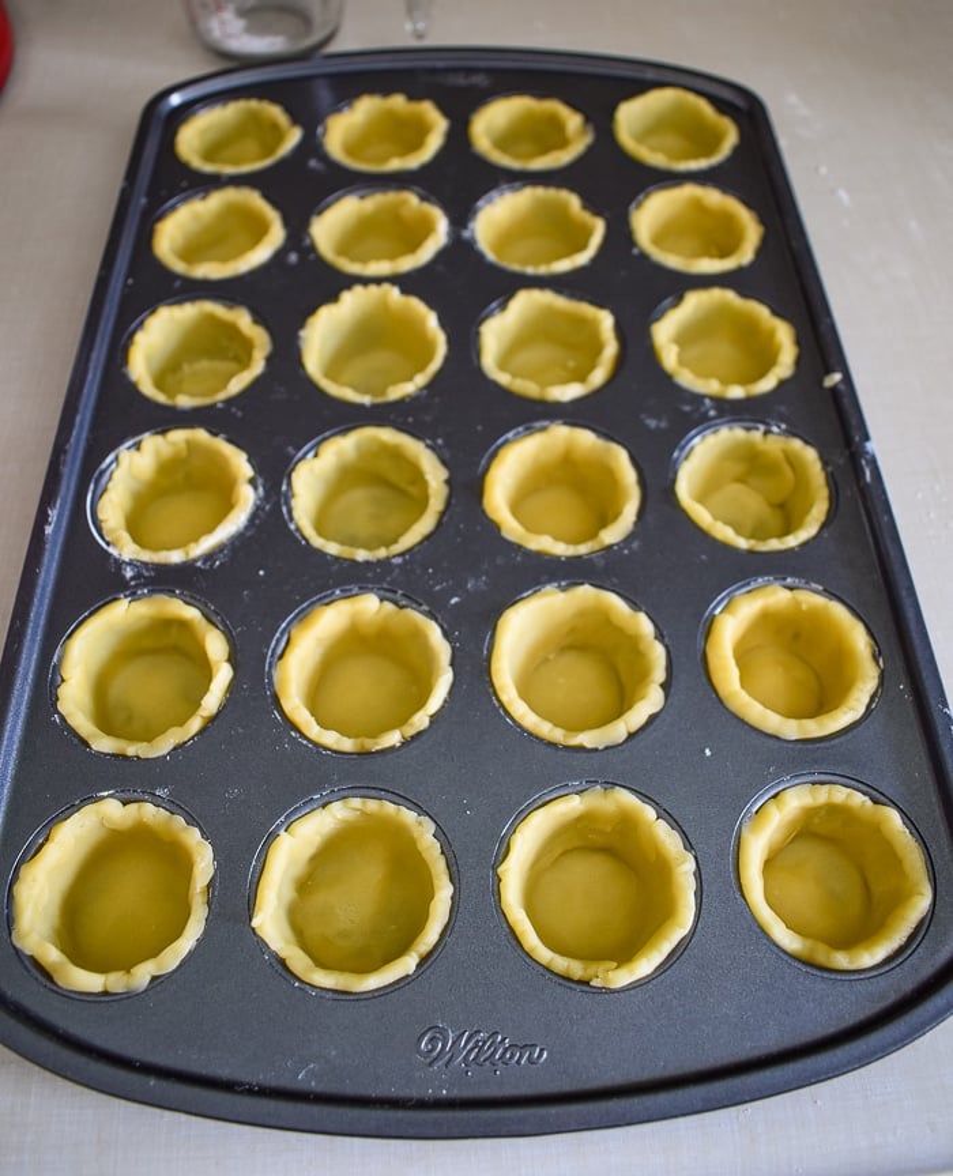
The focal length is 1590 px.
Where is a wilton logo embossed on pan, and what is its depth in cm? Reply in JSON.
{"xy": [474, 1050], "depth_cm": 33.0}
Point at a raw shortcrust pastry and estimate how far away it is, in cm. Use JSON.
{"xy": [113, 896], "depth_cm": 36.5}
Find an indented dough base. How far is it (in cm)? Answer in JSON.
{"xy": [598, 888], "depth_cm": 36.9}
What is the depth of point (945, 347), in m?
0.458
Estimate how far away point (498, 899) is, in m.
0.348
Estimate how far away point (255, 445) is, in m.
0.417
